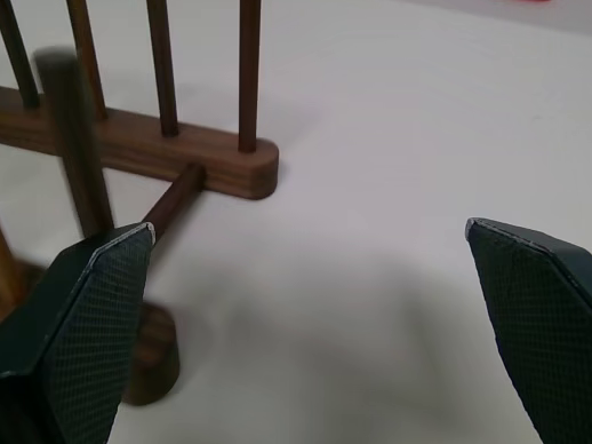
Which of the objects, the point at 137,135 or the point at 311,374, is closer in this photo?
the point at 311,374

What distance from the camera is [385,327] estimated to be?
150mm

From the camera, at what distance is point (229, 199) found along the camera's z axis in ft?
0.673

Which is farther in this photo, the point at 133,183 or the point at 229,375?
the point at 133,183

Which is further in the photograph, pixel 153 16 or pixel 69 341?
pixel 153 16

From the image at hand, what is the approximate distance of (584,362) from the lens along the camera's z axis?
6.8 cm

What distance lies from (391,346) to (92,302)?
0.339ft

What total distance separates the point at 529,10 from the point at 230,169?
1.270 feet

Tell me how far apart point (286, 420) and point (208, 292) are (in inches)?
2.04

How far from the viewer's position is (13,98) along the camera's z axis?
0.729ft

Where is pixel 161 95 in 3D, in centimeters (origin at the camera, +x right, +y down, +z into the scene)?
(-5.9, -5.6, 19.4)

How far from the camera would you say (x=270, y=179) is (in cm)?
20.1

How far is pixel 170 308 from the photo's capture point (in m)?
0.156

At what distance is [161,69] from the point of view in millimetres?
187

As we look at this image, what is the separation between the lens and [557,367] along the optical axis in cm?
7.4

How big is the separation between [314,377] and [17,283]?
0.093 metres

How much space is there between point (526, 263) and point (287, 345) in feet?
0.284

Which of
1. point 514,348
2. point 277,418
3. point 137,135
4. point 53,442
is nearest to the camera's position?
point 53,442

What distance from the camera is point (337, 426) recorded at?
13.2 cm

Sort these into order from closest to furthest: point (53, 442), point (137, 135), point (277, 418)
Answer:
1. point (53, 442)
2. point (277, 418)
3. point (137, 135)

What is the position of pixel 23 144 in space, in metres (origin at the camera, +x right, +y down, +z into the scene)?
(-0.138, -0.039, 0.218)

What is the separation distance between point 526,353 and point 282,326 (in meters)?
0.085

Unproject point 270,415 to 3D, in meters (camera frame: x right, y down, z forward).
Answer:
(-0.008, 0.057, 0.134)
